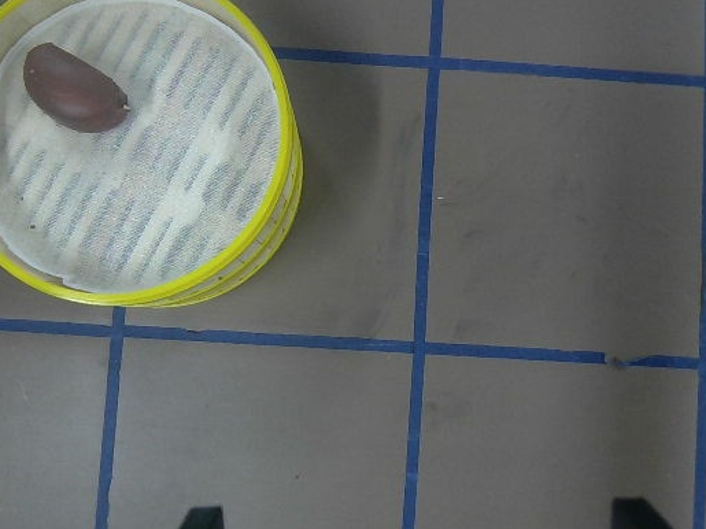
<question>Work out how far the point at [321, 420] is from the camera's viewpoint.</question>
<answer>Around 508 millimetres.</answer>
<question>Depth of the point at [488, 307] from the viewer?</question>
<answer>Around 515 millimetres.</answer>
<question>Tell me how far it is between the point at [688, 222] and the point at [465, 111].</question>
<answer>Around 207 millimetres.</answer>
<question>What's the distance to the point at [465, 111] from the camera position?</question>
<answer>Around 527 millimetres.</answer>
<question>Less than 250 millimetres from the camera: is that where the point at [583, 258] is?</question>
<answer>Nope.</answer>
<question>what is distance of the point at [688, 222] to the camera</question>
<answer>Around 518 millimetres.</answer>
